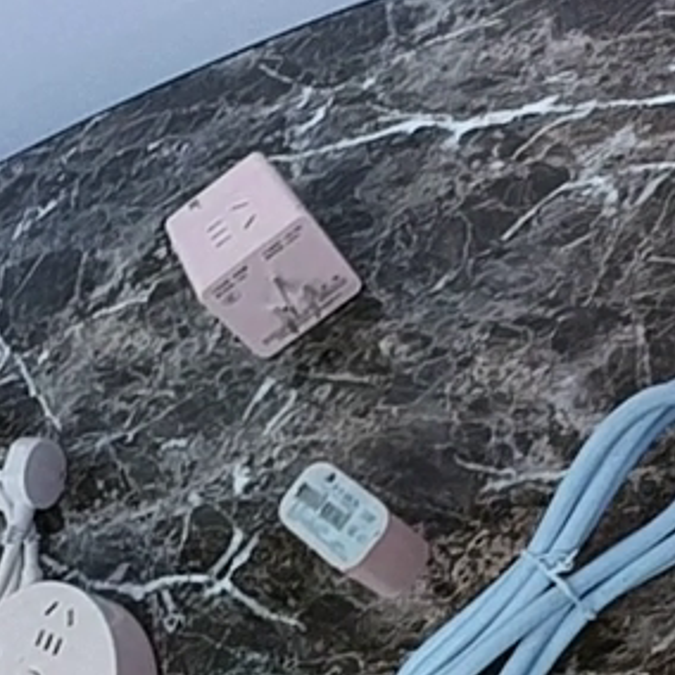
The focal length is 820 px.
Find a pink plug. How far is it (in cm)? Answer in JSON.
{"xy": [260, 260], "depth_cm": 34.2}
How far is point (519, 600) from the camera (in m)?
0.247
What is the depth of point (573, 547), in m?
0.242
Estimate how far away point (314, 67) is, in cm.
47.6
